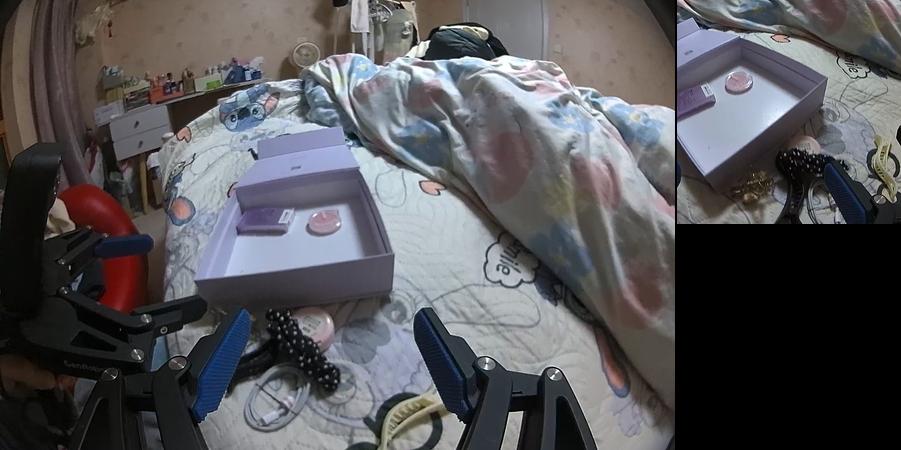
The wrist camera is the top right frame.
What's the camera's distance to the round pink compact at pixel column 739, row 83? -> The z-distance from the camera to the round pink compact at pixel column 739, row 83 is 329 millimeters.
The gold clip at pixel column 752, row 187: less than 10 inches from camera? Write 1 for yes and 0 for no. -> 1
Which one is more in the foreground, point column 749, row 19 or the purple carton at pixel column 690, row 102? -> Between point column 749, row 19 and the purple carton at pixel column 690, row 102, the lens is nearest to the purple carton at pixel column 690, row 102.
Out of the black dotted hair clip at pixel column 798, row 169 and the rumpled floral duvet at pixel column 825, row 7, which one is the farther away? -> Ranking the black dotted hair clip at pixel column 798, row 169 and the rumpled floral duvet at pixel column 825, row 7 by depth, the farther comes out as the rumpled floral duvet.
